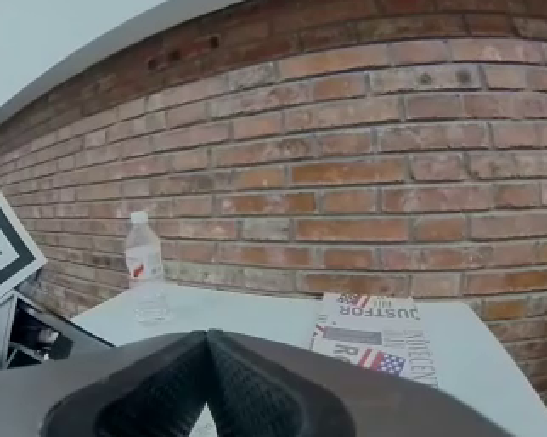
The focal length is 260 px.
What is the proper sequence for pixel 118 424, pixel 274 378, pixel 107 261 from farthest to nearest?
pixel 107 261, pixel 274 378, pixel 118 424

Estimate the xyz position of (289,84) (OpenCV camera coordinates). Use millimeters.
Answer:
(45, -289, 528)

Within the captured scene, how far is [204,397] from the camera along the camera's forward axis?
0.326 ft

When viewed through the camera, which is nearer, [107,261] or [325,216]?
[325,216]

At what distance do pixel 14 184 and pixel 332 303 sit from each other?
1.45 m

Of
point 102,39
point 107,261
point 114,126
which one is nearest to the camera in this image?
point 102,39

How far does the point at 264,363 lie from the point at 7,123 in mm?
1613

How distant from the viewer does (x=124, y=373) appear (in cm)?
6.6

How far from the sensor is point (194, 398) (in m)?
0.09

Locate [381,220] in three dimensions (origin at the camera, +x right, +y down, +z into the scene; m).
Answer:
(0.221, 0.004, 0.532)

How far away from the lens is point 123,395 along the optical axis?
0.06 meters

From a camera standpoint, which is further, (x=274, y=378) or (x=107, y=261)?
(x=107, y=261)

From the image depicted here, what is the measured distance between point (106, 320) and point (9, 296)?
426 millimetres

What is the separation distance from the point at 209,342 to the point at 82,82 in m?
0.99

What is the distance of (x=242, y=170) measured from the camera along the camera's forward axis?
58.1 cm

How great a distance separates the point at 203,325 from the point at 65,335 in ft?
1.17

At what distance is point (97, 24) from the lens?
0.45 meters

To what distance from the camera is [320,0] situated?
18.86 inches

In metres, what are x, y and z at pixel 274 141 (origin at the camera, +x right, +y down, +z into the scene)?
(0.005, -0.167, 0.555)

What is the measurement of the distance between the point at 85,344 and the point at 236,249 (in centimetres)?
46.7

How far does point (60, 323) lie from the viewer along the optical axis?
0.14 meters

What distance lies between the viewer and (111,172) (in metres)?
0.68

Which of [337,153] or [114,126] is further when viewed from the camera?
[114,126]
